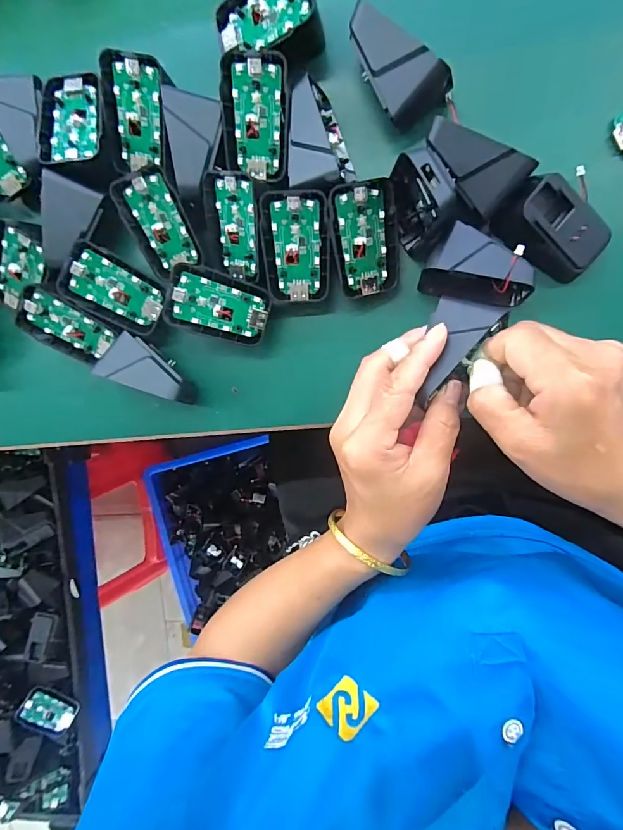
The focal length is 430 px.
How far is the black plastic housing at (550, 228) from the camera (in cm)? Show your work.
Opposite edges: (514, 195), (591, 264)
Physical span ≈ 6.6 cm
Span in the image = √((591 - 514)² + (264 - 195)²) = 103 px
Distance from the camera = focal length · physical span / span in the image = 430 · 6.6 / 103 = 27.6 cm
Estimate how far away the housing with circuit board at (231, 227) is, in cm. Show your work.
Opposite edges: (229, 171), (235, 278)
Physical span ≈ 7.7 cm
Span in the image = √((235 - 229)² + (278 - 171)²) = 107 px
Distance from the camera = focal length · physical span / span in the image = 430 · 7.7 / 107 = 30.9 cm
